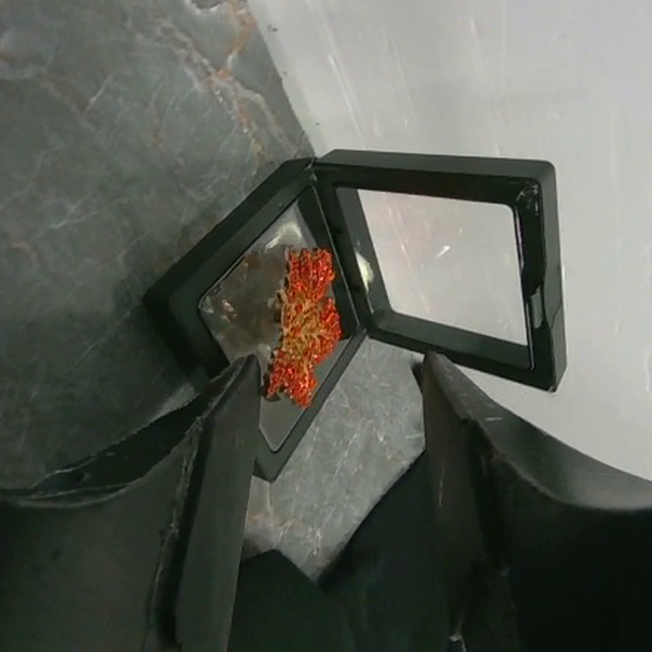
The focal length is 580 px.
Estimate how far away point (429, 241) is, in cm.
24.2
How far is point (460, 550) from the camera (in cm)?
10.2
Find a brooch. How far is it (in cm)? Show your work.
Position in the image: (304, 325)
Edges: (298, 405), (317, 249)
Apparent size = sqrt((317 - 298)^2 + (405 - 249)^2) = 157 px
Actual size: about 4.7 cm
Distance from the camera = focal length * actual size / apparent size = 580 * 4.7 / 157 = 17.4 cm
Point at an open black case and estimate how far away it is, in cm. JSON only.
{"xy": [444, 174], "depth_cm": 14.9}
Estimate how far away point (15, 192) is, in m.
0.10
